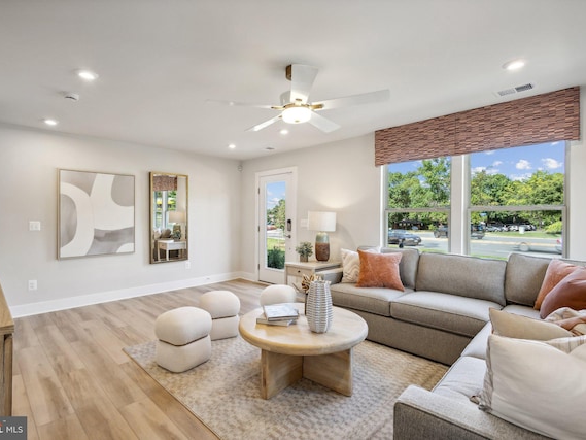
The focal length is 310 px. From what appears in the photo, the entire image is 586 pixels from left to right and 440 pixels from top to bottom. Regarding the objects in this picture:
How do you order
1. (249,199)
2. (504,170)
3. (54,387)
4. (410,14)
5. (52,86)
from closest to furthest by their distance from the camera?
(410,14), (54,387), (52,86), (504,170), (249,199)

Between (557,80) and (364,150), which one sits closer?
(557,80)

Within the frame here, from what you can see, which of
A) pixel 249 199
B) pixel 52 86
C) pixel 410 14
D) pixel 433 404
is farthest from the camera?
pixel 249 199

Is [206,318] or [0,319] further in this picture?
[206,318]

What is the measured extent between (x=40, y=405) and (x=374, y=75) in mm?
3415

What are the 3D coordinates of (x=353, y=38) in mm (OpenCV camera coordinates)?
(393, -1179, 2001)

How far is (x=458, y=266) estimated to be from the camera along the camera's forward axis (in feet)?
10.2

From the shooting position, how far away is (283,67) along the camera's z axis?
2364 mm

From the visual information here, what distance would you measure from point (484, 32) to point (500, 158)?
69.5 inches

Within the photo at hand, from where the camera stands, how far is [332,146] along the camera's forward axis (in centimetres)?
471

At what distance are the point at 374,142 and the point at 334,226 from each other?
127cm

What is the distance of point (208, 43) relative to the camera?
6.69 ft

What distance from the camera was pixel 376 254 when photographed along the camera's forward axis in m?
3.40

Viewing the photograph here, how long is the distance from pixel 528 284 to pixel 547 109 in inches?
64.3

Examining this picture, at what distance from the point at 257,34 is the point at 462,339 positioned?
2729 millimetres

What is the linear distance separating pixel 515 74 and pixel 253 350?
3264 millimetres

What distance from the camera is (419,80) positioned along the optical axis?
2635mm

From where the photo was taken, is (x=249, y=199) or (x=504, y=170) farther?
(x=249, y=199)

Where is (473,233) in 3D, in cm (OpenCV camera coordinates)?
(203, 15, 351)

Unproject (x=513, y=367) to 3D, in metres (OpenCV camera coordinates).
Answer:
(0.67, 0.45, 0.96)

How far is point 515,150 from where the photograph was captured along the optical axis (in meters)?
3.23

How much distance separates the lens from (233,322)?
3147 mm

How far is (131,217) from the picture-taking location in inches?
183
